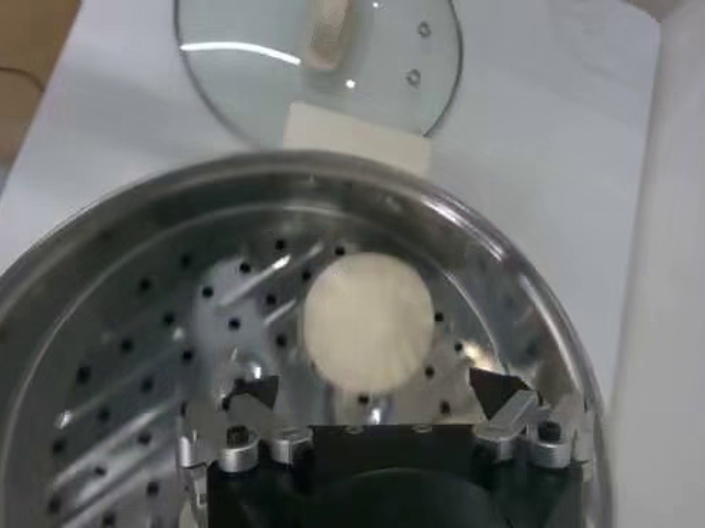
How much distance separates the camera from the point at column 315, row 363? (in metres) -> 0.271
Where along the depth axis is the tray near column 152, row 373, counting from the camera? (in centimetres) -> 25.2
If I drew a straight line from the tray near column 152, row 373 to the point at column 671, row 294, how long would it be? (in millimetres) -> 478
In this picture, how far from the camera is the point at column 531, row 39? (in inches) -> 20.7
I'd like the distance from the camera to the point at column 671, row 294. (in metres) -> 0.467
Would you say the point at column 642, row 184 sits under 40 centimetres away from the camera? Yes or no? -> No
